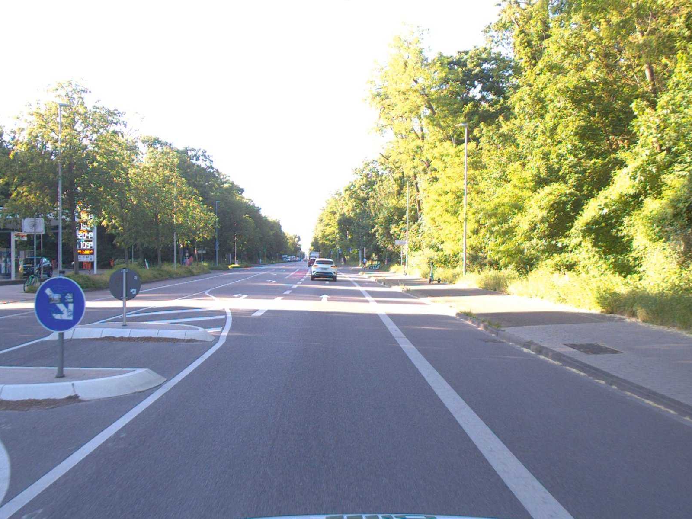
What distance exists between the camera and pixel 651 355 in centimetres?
1063

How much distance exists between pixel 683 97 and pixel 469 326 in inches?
596

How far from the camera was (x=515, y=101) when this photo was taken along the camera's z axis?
34.7 meters

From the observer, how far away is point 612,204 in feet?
69.3

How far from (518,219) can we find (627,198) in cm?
915

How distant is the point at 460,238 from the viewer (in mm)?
43130

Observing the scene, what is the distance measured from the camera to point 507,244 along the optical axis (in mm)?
32656

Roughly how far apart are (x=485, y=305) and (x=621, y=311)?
16.8ft

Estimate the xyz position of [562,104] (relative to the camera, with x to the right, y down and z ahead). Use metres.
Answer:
(9.06, -6.17, 29.12)

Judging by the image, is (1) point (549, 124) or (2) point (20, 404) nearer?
(2) point (20, 404)

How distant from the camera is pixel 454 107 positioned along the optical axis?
169 ft

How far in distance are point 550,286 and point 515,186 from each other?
899cm

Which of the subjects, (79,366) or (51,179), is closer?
(79,366)

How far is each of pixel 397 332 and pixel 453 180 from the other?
29.2 m

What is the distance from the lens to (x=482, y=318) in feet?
57.5

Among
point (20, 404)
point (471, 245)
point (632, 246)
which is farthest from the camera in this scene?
point (471, 245)

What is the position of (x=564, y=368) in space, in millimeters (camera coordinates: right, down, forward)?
(3195, 1516, 10248)

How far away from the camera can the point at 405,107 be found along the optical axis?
2004 inches

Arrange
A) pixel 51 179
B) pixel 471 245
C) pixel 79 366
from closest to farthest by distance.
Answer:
pixel 79 366 → pixel 51 179 → pixel 471 245

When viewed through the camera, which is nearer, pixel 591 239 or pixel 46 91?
pixel 591 239

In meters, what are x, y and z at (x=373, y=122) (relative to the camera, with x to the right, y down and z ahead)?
(2.29, -11.08, 59.26)

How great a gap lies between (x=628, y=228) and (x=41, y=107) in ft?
91.9

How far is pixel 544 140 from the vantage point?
32826 mm
